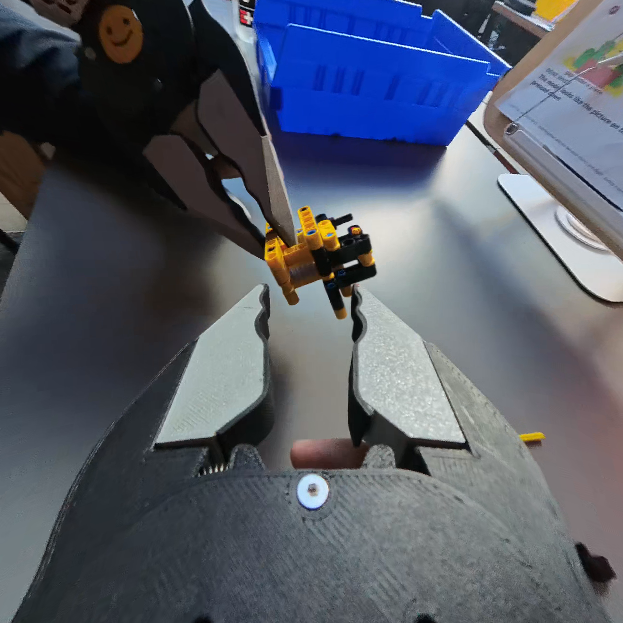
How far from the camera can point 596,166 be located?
0.817 feet

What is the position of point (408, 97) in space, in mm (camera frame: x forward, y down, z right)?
(330, -270, 123)

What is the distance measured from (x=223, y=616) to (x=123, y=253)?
0.239 meters

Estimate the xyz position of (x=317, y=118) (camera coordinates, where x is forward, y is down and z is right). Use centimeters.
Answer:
(33.6, -24.8, 0.7)

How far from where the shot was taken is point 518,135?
0.283 meters

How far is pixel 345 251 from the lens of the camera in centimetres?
13.7

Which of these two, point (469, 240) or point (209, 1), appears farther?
point (209, 1)

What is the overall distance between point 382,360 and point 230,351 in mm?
51

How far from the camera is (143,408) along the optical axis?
0.227 ft

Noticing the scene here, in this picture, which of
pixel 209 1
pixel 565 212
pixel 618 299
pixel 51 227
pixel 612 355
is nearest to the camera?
pixel 51 227

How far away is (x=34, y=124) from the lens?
0.737 feet

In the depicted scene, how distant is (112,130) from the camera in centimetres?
15.4

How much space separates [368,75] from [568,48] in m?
0.206

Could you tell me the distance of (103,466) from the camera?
57 mm

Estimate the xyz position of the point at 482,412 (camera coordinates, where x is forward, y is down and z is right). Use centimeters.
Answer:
(6.9, 2.7, 4.5)

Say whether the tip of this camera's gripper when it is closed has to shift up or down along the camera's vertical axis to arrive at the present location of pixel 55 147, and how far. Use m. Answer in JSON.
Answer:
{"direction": "up", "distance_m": 0.140}

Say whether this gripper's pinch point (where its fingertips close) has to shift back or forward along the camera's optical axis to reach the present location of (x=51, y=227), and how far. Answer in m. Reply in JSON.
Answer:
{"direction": "forward", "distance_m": 0.056}

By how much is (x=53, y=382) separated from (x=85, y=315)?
0.046 m

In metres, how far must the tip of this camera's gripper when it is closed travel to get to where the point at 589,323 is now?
0.306

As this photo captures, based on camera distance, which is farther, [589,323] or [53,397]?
[589,323]

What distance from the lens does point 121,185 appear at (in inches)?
9.64

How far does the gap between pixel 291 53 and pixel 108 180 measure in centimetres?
22.3

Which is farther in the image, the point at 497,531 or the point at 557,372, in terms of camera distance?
the point at 557,372

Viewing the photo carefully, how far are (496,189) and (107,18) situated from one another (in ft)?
1.444

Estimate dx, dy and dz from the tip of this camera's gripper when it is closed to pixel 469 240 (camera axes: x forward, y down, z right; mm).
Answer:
(148, -68, 182)

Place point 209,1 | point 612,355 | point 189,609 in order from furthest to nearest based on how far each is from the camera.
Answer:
point 209,1
point 612,355
point 189,609

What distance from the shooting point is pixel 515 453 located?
2.37 inches
